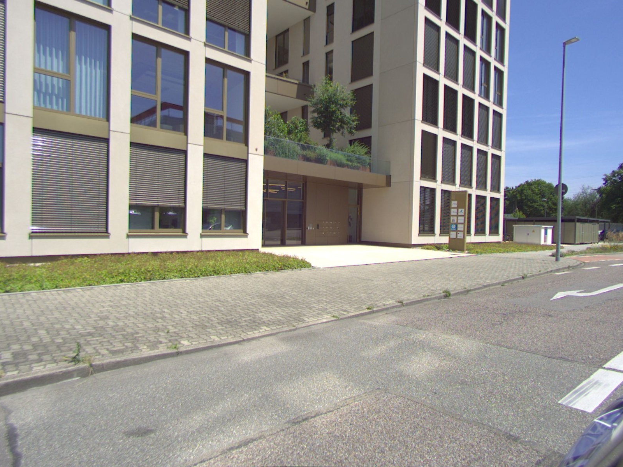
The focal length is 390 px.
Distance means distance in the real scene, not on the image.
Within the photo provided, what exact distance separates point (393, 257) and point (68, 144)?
13246mm

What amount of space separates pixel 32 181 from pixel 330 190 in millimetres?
17105

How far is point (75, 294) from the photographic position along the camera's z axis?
296 inches

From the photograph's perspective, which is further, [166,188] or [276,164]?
[276,164]

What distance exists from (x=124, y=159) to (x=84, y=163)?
47.6 inches

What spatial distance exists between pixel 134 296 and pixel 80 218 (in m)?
5.92

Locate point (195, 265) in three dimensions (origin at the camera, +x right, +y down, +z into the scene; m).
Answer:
(-3.12, 0.84, 10.32)

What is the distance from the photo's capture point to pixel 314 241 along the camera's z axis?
79.7 feet

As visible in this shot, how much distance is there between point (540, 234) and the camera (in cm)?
3696

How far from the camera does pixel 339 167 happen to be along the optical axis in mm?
22299

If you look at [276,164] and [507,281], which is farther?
[276,164]

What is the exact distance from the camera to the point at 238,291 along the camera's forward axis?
27.8ft

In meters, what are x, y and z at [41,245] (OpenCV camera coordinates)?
(-7.93, 0.35, 11.05)

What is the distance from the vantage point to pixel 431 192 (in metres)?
26.7

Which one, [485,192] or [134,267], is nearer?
[134,267]

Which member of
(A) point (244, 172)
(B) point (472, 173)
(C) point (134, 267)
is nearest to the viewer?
(C) point (134, 267)

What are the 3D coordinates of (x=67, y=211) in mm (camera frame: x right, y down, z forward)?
(-7497, -653, 11596)

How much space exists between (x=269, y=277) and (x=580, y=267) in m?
13.7

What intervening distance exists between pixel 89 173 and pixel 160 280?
5181mm

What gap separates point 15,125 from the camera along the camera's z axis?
34.5 feet

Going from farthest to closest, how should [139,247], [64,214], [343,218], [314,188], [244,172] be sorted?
[343,218]
[314,188]
[244,172]
[139,247]
[64,214]

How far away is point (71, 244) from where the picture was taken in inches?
456

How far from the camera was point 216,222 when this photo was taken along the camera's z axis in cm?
1563
